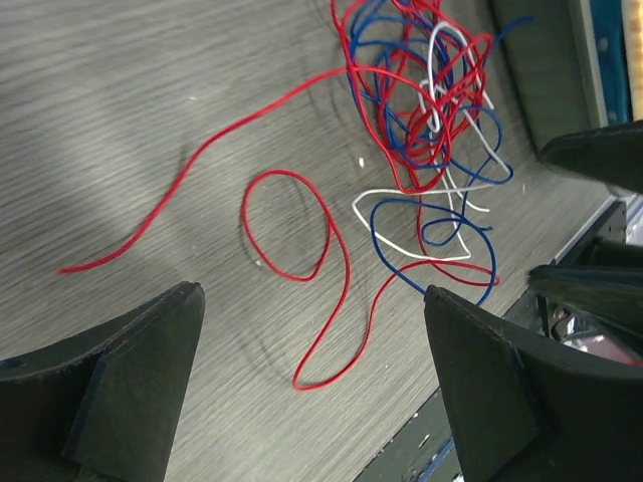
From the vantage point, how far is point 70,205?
140mm

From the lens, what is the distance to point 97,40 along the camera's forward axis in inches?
5.36

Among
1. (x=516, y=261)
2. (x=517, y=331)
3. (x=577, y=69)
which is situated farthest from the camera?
(x=516, y=261)

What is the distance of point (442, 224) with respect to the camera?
27.2 centimetres

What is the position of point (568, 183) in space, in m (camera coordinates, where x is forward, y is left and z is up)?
(0.381, -0.240, 0.059)

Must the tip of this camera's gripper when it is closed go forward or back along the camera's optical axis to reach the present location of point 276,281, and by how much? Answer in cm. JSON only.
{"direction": "forward", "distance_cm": 4.9}

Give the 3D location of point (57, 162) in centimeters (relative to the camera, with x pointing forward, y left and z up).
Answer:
(13.5, 9.2, 2.8)

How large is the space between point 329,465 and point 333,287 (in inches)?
4.56

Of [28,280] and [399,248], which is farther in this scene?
[399,248]

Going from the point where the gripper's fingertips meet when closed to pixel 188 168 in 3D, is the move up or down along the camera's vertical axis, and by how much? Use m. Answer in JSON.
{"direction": "up", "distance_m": 0.049}

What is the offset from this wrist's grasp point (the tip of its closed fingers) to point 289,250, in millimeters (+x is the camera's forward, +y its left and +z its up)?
(51, 13, 14)

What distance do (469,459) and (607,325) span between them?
0.10 m

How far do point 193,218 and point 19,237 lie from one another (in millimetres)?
60

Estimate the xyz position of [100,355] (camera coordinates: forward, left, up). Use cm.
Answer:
(8.0, 4.6, -2.3)

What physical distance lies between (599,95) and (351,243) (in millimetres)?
181

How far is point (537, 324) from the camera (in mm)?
391

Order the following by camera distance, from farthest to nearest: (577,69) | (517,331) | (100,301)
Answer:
(577,69)
(100,301)
(517,331)

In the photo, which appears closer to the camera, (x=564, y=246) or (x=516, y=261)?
(x=516, y=261)

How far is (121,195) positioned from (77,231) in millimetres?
20

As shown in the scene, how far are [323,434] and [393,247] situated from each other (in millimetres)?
121

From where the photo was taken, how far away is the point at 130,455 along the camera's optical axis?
9.1 centimetres

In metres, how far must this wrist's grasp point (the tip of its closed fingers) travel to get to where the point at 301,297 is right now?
0.06

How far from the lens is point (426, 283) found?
27.3 cm

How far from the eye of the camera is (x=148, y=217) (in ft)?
0.51

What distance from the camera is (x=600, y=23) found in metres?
0.23

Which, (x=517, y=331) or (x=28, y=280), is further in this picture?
(x=28, y=280)

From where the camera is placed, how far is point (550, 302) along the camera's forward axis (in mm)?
385
